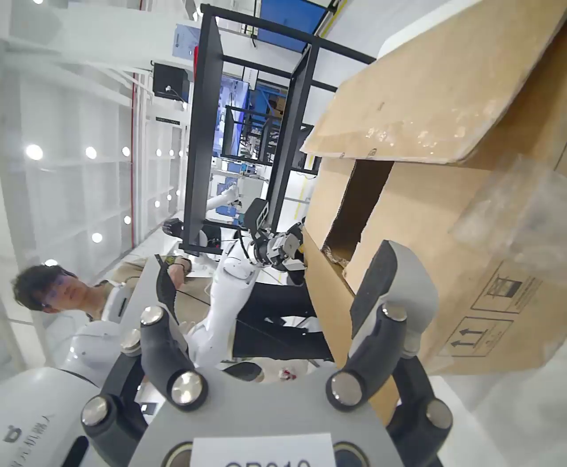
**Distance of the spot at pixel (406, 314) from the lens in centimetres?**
Approximately 7.1 centimetres

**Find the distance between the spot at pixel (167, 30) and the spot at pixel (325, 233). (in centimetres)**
Approximately 420.6 centimetres

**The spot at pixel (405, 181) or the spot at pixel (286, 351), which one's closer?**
The spot at pixel (405, 181)

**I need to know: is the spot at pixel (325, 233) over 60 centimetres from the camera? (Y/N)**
N

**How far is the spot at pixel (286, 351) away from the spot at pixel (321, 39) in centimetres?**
Approximately 105.7 centimetres

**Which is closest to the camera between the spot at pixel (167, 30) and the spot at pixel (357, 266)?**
The spot at pixel (357, 266)

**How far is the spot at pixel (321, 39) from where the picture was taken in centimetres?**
Approximately 57.5 centimetres

